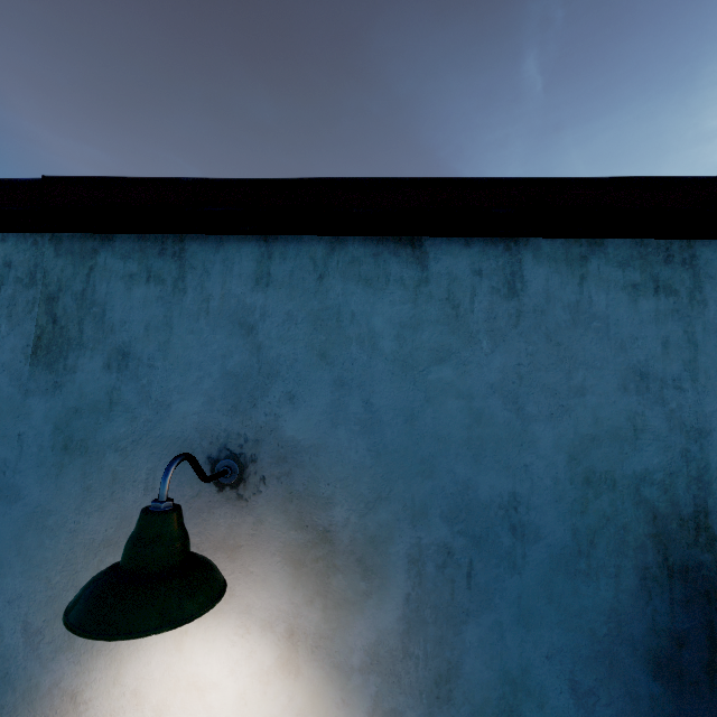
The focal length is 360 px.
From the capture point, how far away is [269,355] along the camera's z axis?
70.1 inches

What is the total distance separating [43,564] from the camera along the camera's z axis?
174cm

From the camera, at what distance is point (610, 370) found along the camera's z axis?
5.40ft

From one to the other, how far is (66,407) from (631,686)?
9.41ft

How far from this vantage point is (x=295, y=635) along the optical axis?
1613mm

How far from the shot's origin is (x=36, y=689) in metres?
1.67

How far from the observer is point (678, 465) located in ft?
5.17

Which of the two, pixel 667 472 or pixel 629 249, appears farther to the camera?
pixel 629 249

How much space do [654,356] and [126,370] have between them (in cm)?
255

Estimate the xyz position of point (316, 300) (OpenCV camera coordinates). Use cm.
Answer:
(-21, -29, 179)

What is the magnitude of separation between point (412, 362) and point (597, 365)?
33.2 inches

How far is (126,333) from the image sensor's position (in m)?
1.85

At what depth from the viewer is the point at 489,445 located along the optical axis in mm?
1647

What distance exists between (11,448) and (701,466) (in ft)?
10.8

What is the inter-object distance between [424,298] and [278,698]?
193cm

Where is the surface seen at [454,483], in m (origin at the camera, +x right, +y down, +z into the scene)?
(0.44, 0.57, 1.64)

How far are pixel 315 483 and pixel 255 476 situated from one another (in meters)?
0.29

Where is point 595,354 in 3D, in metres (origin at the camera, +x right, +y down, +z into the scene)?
(1.10, -0.02, 1.66)

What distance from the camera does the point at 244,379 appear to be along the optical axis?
177cm
